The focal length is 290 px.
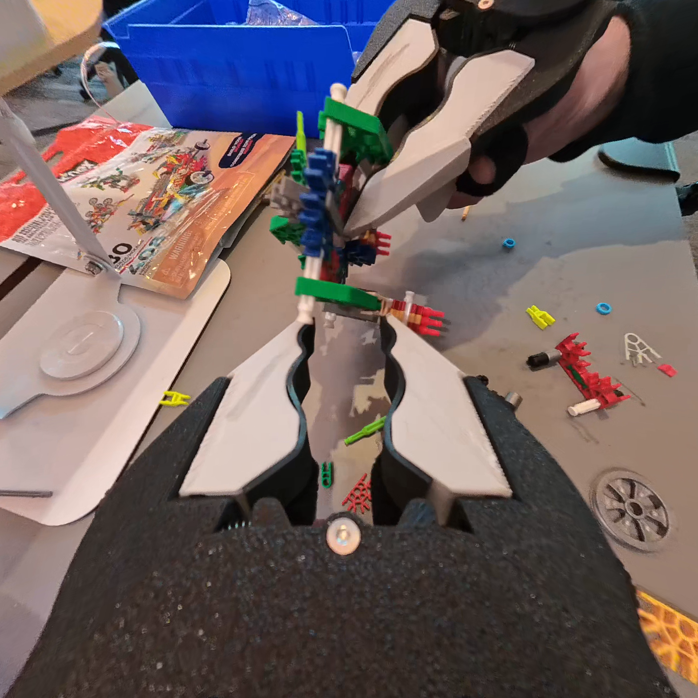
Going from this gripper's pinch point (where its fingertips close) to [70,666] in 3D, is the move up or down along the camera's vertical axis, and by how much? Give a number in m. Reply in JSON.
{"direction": "down", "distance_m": 0.059}

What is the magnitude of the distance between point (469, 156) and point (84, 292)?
12.86 inches

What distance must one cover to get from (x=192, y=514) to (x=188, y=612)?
0.018m

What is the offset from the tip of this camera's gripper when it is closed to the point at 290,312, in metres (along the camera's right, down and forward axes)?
(-0.050, -0.015, 0.095)

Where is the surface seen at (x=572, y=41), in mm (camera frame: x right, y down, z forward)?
(88, -121, 115)

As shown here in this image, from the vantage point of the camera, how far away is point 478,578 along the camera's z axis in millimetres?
46

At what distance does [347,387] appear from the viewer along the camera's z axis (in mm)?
212

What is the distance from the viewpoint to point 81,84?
2.200 metres

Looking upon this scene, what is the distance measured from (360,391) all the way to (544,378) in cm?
12.9

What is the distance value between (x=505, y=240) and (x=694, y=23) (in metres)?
0.138

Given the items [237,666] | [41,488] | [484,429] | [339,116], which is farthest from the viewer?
[41,488]

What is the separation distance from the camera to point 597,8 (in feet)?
0.377

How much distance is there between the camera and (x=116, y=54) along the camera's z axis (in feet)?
5.557

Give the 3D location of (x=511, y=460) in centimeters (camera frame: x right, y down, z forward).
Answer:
(3.8, 2.6, 6.8)

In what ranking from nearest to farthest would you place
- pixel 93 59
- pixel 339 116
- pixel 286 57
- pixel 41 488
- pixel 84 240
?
pixel 339 116 → pixel 41 488 → pixel 84 240 → pixel 286 57 → pixel 93 59

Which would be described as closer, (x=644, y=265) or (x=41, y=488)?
(x=41, y=488)

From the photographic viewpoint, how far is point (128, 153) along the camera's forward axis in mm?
380

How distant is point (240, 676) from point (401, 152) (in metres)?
0.159

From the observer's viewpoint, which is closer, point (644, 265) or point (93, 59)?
point (644, 265)

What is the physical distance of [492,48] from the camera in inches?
5.28

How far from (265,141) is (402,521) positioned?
0.406 metres

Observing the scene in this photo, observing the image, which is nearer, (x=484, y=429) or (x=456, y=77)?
(x=484, y=429)

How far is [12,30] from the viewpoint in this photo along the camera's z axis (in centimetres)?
12.7

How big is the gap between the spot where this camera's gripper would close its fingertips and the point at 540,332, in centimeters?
16.1

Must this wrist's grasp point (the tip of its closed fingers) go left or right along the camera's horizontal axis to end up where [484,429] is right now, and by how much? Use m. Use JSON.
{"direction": "right", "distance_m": 0.035}

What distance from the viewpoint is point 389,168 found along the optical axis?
12.7cm

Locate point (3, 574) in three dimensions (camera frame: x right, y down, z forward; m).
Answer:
(-0.202, 0.132, 0.171)
